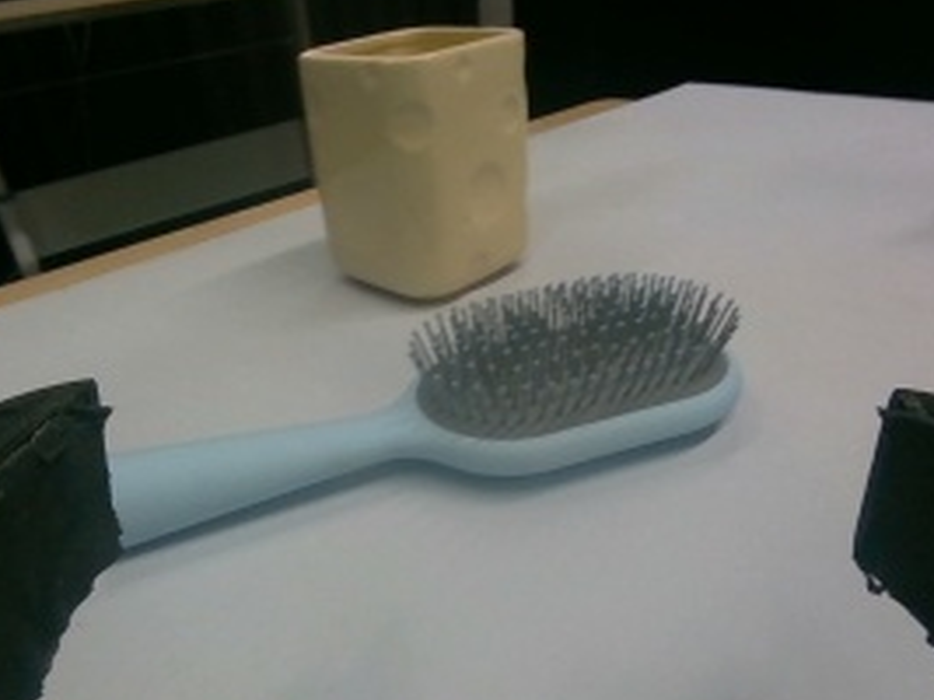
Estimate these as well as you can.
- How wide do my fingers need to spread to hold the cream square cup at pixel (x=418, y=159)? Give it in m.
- around 0.102 meters
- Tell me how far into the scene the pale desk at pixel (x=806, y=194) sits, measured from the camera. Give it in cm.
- around 44.4 centimeters
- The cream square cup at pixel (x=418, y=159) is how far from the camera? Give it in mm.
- around 323 millimeters
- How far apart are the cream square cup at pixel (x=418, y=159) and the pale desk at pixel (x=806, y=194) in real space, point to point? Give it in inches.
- around 10.2 inches
